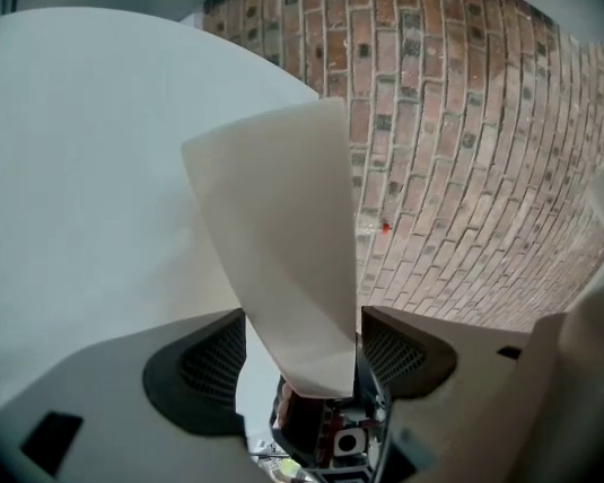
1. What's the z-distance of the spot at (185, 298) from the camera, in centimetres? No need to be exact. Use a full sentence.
The spot at (185, 298) lies at roughly 13 cm from the camera.
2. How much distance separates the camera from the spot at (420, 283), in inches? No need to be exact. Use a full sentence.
The spot at (420, 283) has a depth from the camera of 24 in.
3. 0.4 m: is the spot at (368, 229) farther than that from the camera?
Yes
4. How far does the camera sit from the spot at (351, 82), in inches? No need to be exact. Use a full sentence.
Looking through the camera, the spot at (351, 82) is about 12 in away.
